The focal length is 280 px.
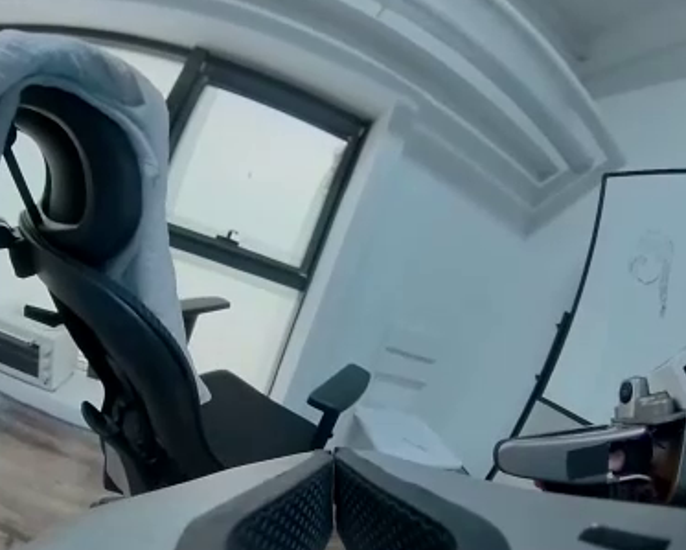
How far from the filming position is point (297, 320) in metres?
1.295

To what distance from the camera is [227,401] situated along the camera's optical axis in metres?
0.771

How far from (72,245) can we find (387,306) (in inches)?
44.61

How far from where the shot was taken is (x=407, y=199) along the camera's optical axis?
1208 mm

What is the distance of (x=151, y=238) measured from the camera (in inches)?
7.76

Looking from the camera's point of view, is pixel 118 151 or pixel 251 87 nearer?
pixel 118 151

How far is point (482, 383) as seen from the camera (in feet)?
4.554

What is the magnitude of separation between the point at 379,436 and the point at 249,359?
75.0 centimetres

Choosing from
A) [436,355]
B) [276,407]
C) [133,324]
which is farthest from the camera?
[436,355]

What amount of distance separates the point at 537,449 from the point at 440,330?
1.233 meters

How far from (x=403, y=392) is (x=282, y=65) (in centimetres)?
163.3

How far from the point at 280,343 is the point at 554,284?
141.7cm

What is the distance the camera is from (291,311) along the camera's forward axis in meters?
1.363

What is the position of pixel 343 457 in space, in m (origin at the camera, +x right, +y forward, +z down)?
(0.001, 0.093, 0.070)

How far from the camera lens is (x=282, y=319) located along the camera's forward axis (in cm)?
136.2

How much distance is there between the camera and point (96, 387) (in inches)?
37.38

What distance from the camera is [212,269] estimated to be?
1.232 metres

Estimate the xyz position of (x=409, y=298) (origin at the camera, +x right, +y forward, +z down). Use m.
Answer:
(0.301, 1.245, 0.105)

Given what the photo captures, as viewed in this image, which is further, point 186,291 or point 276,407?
point 186,291

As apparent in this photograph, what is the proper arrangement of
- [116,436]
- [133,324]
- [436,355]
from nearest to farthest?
[133,324], [116,436], [436,355]

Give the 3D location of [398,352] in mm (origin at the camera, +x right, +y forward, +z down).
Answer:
(260, 1247, 355)

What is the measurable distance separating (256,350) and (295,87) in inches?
52.09
